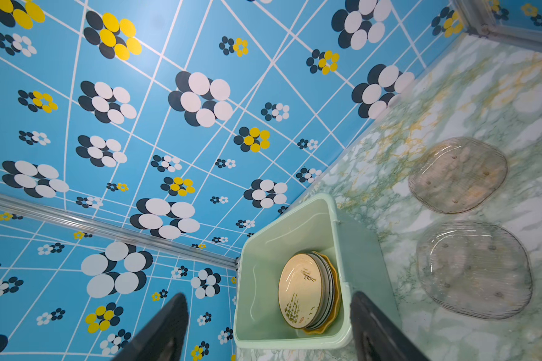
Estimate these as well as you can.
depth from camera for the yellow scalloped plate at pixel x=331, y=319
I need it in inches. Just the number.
19.8

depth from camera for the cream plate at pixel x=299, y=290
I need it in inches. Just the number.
23.1

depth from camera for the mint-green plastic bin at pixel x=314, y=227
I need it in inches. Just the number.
20.7

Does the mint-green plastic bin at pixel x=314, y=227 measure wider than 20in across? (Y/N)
N

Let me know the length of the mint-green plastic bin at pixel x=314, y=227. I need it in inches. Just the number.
15.1

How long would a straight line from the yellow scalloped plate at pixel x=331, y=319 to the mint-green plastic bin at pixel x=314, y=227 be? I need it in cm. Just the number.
20.5

